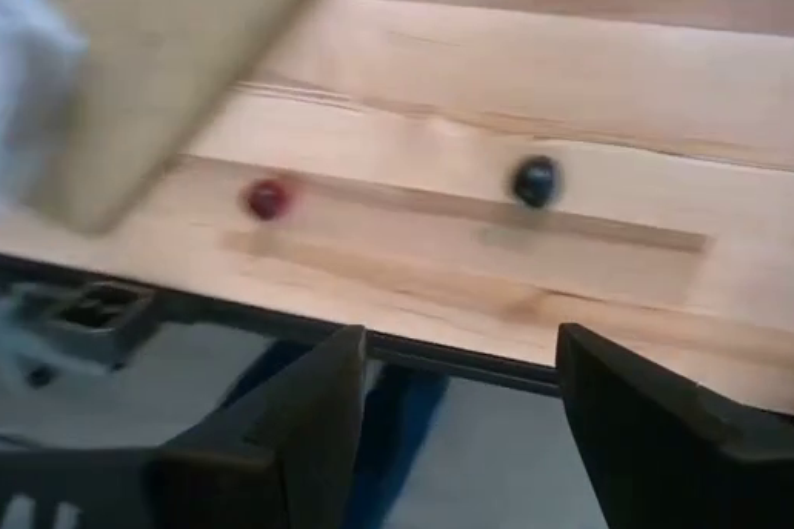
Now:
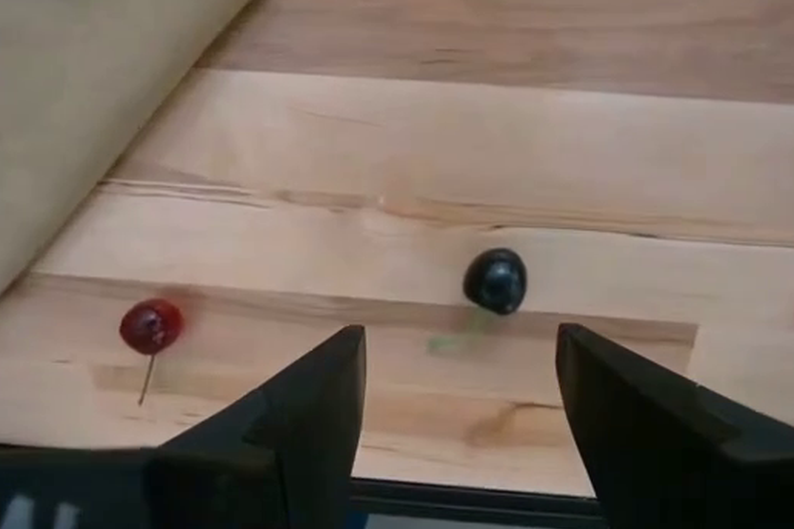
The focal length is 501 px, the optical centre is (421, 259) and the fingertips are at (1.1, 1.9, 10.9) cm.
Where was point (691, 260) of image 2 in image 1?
[711, 179]
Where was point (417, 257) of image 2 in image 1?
[473, 159]
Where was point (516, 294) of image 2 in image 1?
[550, 196]
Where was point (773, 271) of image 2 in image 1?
[788, 194]
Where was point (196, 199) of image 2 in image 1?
[304, 101]
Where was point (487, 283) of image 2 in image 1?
[527, 185]
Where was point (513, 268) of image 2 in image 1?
[550, 173]
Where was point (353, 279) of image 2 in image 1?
[419, 174]
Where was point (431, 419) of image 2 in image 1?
[474, 296]
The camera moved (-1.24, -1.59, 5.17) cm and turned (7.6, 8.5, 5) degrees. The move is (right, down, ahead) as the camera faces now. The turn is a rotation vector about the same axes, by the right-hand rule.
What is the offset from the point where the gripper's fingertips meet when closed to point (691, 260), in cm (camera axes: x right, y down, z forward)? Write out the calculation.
In image 1: (711, 179)
Lens distortion: small
Without the rotation = (711, 179) rotated by (-7.6, -8.5, -5) degrees = (611, 230)
Shift in x = 611 - 691 = -80 px
Pixels from centre = 611 - 421 = 190 px
Depth = (focal length * move right - pixels from centre * move ahead) / shift = (501 * (-1.24) - 190 * 5.17) / (-80) = (-621.24 - 982.3) / (-80) = -1603.54 / (-80) = 20.0 cm
Right of the camera = (x - centre x) * depth / focal length = (691 - 421) * 20.0 / 501 = 10.8 cm
Down from the camera = (y - centre y) * depth / focal length = (260 - 259) * 20.0 / 501 = 0.0 cm
From the fingertips = (right, down, depth) - fingertips = (10.8, 0.0, 20.0) - (1.1, 1.9, 10.9) = (9.7, -1.9, 9.1) cm
If I closed now, would that point be between the fingertips? no
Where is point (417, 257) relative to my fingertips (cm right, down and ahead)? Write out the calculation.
In image 1: (473, 159)
Lens distortion: small
Without the rotation = (473, 159) rotated by (-7.6, -8.5, -5) degrees = (392, 226)
Shift in y = 226 - 257 = -31 px
Pixels from centre = 226 - 259 = -33 px
Depth = (focal length * move down - pixels from centre * move ahead) / shift = (501 * (-1.59) - (-33) * 5.17) / (-31) = (-796.59 - (-170.61)) / (-31) = -625.98 / (-31) = 20.2 cm
Right of the camera = (x - centre x) * depth / focal length = (417 - 421) * 20.2 / 501 = -0.2 cm
Down from the camera = (y - centre y) * depth / focal length = (257 - 259) * 20.2 / 501 = -0.1 cm
From the fingertips = (right, down, depth) - fingertips = (-0.2, -0.1, 20.2) - (1.1, 1.9, 10.9) = (-1.3, -2.0, 9.3) cm
If I closed now, would that point be between the fingertips? no
